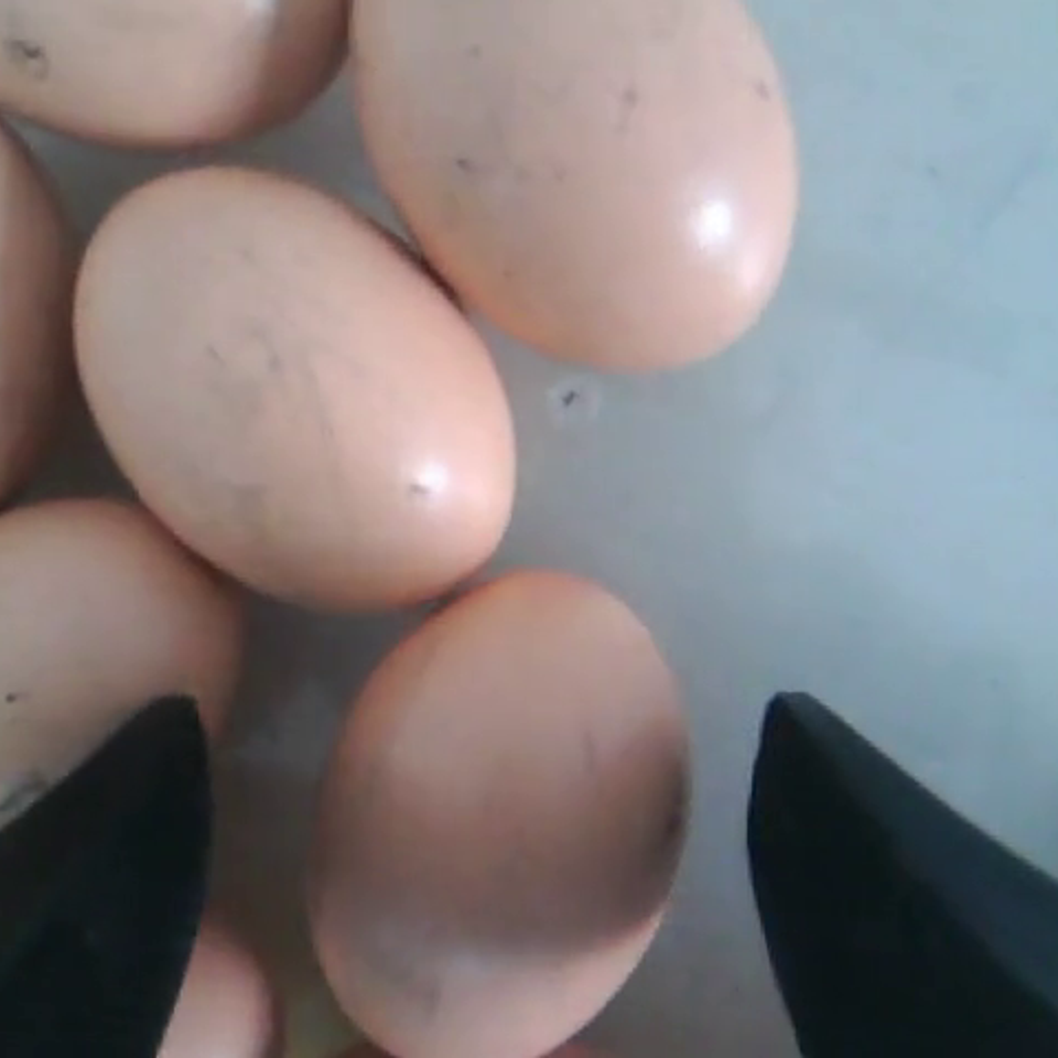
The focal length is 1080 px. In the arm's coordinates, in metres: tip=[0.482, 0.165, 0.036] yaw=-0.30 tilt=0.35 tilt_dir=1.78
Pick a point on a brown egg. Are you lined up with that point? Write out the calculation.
Brown egg: pixel (501, 816)
Where the gripper would land: (482, 772)
Gap right in the image ~ 0.004 m
Gap up in the image ~ 0.000 m
Image right, in the arm's axes = (cos(yaw), sin(yaw)) = (cos(-0.30), sin(-0.30)) = (0.955, -0.296)
Image up, in the arm's axes = (-sin(yaw), cos(yaw)) = (0.296, 0.955)
Move = gap right * image right + gap up * image up = 0.004 * (0.955, -0.296) + 0.000 * (0.296, 0.955) = (0.004, -0.001) m
Goal = tip + move = (0.482, 0.165) + (0.004, -0.001) = (0.486, 0.164) m
Distance to move = sqrt(0.004**2 + (-0.001)**2) = 0.004 m
Lined up (within 0.02 m)? 0.004 < 0.02, so yes
